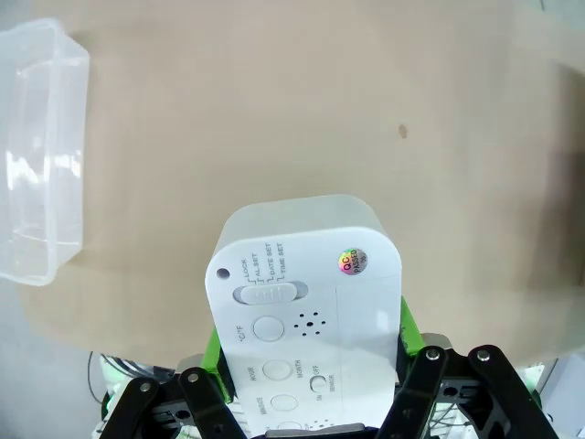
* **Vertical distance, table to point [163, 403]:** 12.7 inches
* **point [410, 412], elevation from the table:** 13.2 inches
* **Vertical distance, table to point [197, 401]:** 12.7 inches
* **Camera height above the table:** 15.7 inches
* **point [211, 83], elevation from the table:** 0.0 inches
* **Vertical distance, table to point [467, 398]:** 12.6 inches
